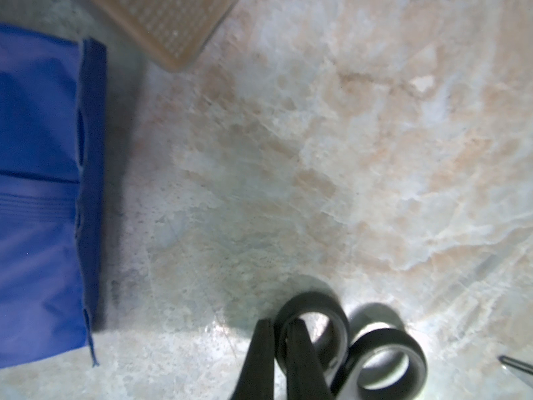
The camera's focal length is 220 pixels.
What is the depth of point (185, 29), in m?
0.066
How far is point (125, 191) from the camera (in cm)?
8.9
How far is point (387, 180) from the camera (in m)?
0.087
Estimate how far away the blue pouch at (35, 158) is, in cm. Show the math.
True size ≈ 10.7 cm
Edge pixels: (35, 32), (35, 361)
Size in pixels = 361 - 32 = 329 px
Depth = focal length * true size / size in pixels = 220 * 10.7 / 329 = 7.2 cm
